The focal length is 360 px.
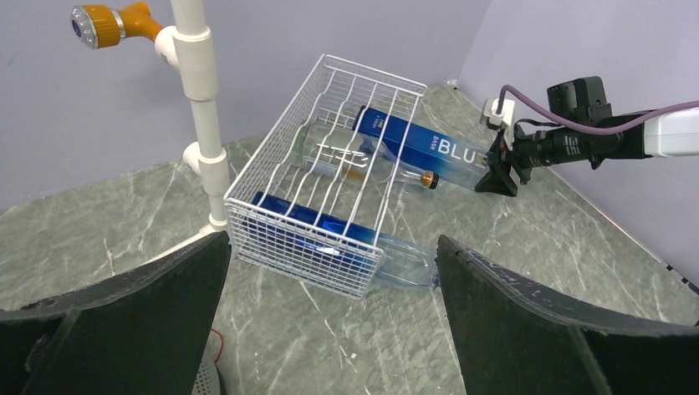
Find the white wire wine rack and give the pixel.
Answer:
(311, 223)

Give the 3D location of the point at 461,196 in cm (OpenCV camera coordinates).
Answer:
(21.4, -0.2, 69.5)

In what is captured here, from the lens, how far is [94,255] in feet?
1.675

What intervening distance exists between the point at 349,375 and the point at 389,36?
2.072 ft

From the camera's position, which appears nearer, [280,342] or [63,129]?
[280,342]

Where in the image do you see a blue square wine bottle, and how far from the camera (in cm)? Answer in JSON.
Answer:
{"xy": [428, 148], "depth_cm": 66.5}

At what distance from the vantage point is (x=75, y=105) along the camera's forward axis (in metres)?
0.498

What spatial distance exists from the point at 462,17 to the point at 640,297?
2.166 feet

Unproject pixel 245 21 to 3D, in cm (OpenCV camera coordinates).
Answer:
(-16.1, -27.3, 55.5)

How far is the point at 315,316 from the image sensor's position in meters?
0.505

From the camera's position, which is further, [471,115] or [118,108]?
[471,115]

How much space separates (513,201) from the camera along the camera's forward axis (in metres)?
0.709

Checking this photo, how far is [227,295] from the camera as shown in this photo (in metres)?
0.505

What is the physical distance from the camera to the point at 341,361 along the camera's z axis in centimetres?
47.4

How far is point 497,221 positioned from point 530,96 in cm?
34.4

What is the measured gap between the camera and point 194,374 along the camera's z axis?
0.116 metres

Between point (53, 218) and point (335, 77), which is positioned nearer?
point (53, 218)

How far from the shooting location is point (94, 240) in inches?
20.66

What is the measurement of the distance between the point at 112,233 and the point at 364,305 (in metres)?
0.394
